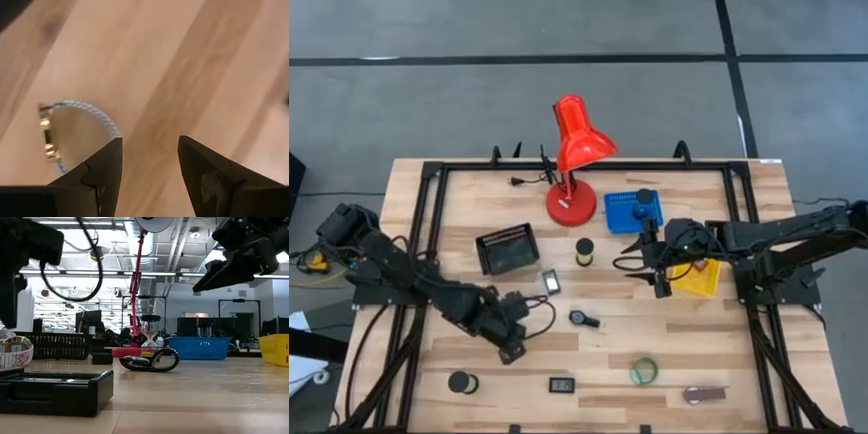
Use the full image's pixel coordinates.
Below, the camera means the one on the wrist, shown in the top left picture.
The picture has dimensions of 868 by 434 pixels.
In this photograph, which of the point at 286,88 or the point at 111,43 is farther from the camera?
the point at 286,88

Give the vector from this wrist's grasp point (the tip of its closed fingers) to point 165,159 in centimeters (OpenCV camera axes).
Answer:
(1.3, 2.3, 5.8)

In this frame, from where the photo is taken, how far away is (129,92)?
0.520ft

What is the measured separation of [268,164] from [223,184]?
0.153m

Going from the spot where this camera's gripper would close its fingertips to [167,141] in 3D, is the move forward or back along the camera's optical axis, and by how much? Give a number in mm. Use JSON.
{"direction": "forward", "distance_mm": 57}

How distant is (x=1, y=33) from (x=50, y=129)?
0.081 meters

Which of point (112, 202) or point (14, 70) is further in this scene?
point (14, 70)

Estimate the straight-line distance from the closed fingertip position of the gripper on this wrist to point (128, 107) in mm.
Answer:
57

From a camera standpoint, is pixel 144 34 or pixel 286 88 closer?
pixel 144 34

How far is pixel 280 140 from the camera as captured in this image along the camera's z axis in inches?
7.27

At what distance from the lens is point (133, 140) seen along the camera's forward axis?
0.531 ft

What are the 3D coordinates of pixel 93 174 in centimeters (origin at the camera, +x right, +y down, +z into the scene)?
(-1.7, 2.2, 6.3)

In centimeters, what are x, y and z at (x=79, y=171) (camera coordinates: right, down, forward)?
(-2.2, 2.1, 6.5)

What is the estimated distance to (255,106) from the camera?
0.585 feet

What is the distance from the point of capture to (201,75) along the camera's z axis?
0.168 meters

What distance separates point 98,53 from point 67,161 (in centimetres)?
9.0

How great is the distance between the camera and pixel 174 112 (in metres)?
0.166

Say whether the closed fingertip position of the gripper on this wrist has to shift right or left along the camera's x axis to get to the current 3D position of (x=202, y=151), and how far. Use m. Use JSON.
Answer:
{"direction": "right", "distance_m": 0.020}

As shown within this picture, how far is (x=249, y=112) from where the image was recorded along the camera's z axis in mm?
178

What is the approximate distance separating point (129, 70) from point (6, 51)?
0.094m

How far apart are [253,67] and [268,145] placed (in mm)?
73

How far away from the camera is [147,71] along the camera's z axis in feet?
0.525

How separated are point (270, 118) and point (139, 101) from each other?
12.1cm

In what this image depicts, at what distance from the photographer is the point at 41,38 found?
0.145 meters

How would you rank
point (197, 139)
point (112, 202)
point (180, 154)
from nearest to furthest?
1. point (112, 202)
2. point (180, 154)
3. point (197, 139)

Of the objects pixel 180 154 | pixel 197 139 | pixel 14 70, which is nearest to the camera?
pixel 180 154

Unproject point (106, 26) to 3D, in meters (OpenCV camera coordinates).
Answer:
(-0.030, -0.065, 0.152)
